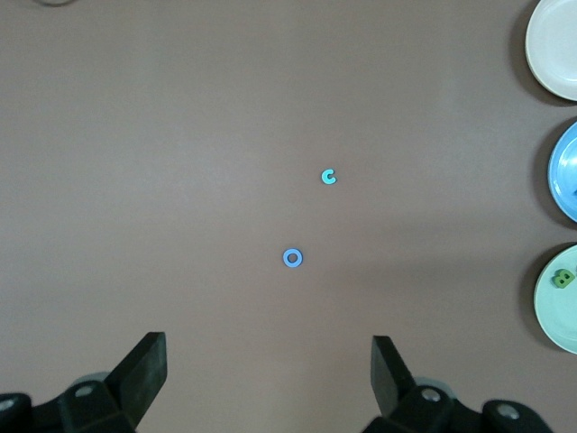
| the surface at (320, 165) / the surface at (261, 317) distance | 29 centimeters. |
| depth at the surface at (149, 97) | 61 centimeters. |
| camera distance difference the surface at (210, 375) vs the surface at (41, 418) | 54 centimeters. |
